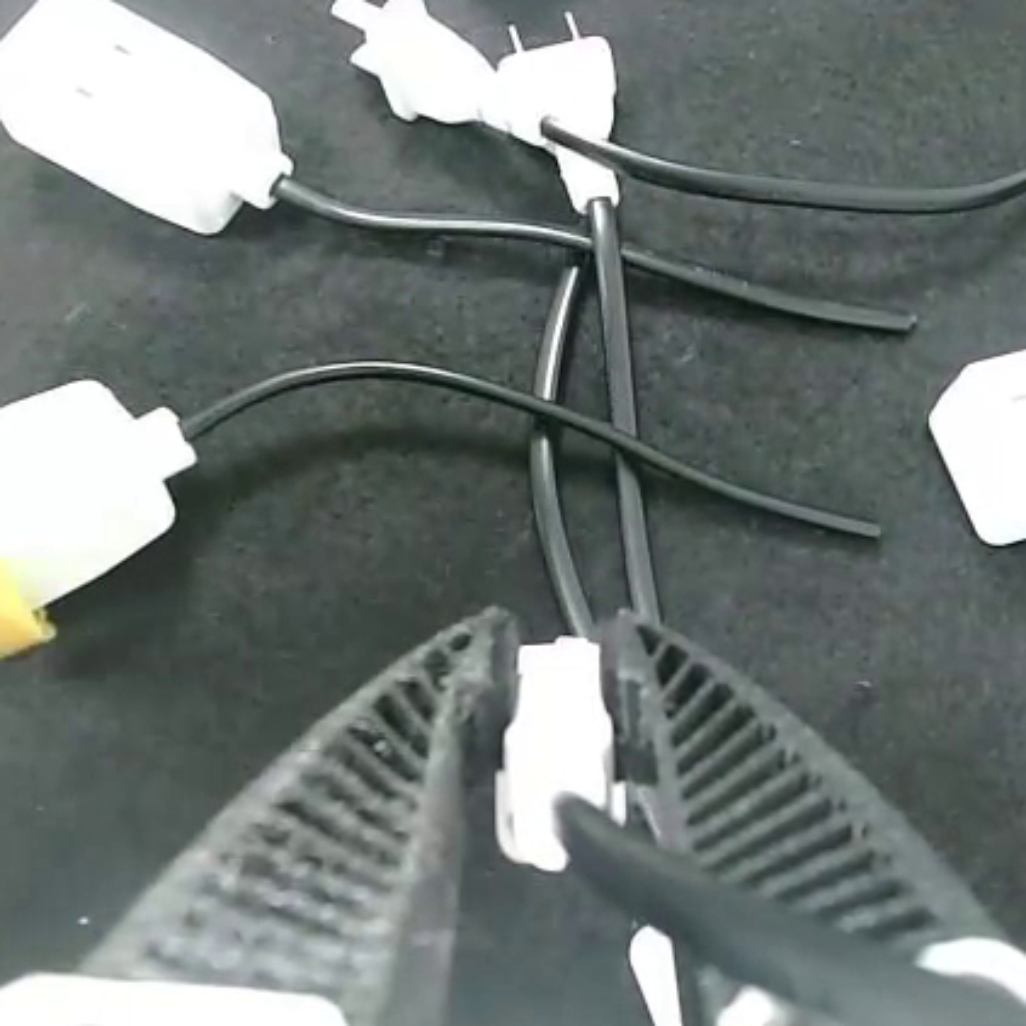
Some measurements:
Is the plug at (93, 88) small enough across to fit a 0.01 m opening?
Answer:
No
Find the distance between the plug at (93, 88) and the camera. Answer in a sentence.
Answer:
The distance from the camera to the plug at (93, 88) is 21.2 cm.
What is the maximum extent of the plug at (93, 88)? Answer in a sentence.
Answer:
From one end to the other, the plug at (93, 88) is roughly 5.8 cm.
